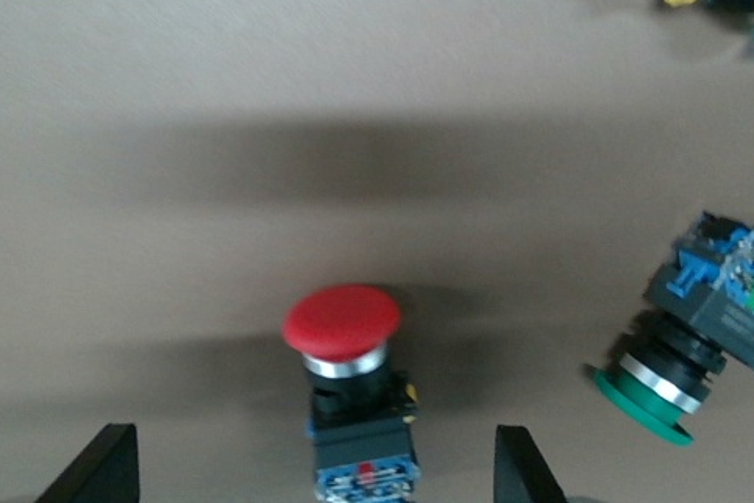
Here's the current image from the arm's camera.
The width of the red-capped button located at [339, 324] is 1.5 in.
